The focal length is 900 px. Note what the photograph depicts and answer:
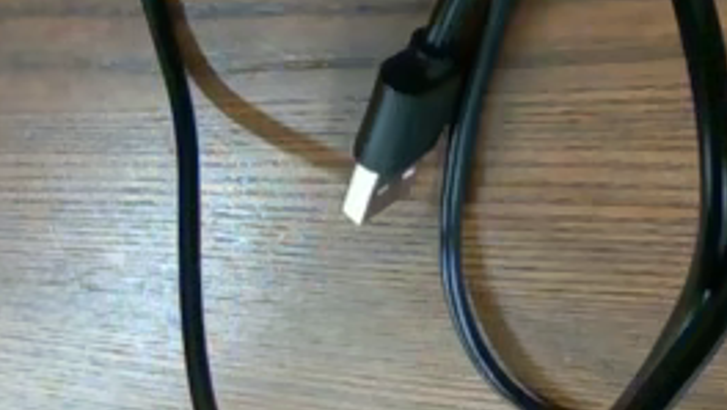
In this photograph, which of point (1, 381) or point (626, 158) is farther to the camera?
point (1, 381)

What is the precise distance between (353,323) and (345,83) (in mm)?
48

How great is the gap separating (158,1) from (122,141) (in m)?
0.033

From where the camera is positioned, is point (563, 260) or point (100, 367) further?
point (100, 367)

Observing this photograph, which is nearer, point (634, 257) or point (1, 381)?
point (634, 257)

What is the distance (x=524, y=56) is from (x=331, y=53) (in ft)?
0.103

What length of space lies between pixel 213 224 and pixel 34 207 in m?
0.046

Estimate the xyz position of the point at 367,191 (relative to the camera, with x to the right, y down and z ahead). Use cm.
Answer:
(0.1, -0.2, 13.7)

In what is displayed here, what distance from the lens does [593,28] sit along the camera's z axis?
115 mm

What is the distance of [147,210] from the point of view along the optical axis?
0.178 m

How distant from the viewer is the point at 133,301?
0.642 ft

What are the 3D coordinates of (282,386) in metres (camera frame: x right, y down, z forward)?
(-0.015, 0.037, 0.187)

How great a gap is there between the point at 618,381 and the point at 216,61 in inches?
3.32

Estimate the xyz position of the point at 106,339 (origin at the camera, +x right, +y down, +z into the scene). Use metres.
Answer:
(-0.055, 0.029, 0.208)

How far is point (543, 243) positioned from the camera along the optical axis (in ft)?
0.450

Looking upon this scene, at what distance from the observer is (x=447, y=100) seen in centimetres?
12.4

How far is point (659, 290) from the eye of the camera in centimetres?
13.1

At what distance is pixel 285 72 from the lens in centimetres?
14.5

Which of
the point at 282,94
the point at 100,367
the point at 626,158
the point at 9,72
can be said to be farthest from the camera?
the point at 100,367

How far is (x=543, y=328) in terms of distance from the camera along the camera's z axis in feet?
0.479

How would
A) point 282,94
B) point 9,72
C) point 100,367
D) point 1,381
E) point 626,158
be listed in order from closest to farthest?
point 626,158 → point 282,94 → point 9,72 → point 100,367 → point 1,381

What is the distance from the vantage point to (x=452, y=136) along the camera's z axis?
0.435 ft

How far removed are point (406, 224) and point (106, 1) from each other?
62 mm
